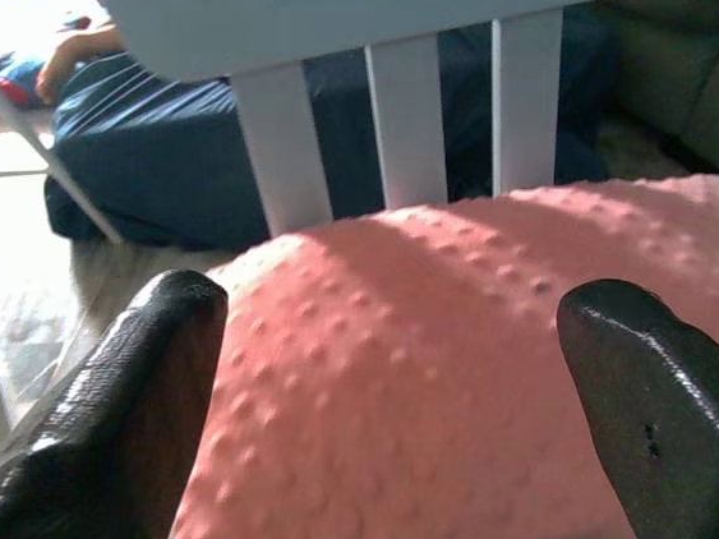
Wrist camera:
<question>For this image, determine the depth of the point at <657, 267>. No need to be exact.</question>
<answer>roughly 29 cm</answer>
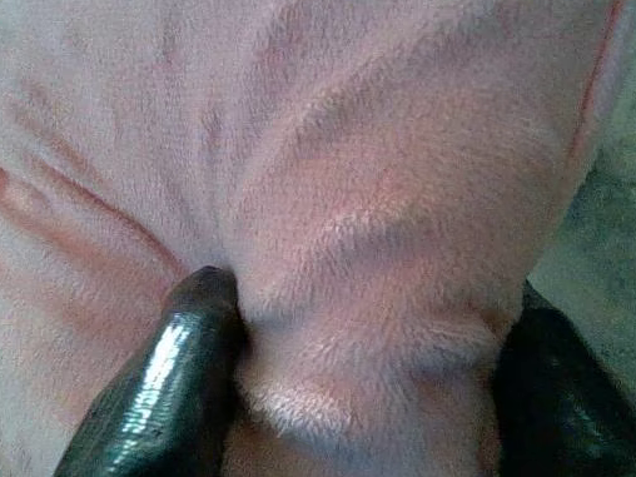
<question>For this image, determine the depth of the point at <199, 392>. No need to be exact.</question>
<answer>roughly 6 cm</answer>
